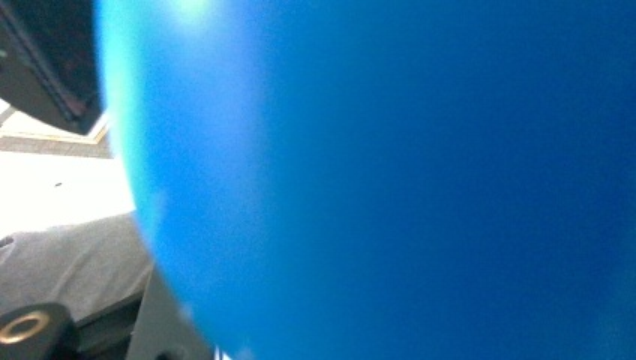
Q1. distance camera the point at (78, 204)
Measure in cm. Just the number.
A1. 110.5

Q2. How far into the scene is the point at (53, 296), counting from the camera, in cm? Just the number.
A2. 34.2

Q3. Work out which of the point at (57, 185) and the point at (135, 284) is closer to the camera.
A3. point at (135, 284)

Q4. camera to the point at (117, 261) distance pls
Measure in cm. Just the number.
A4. 37.2

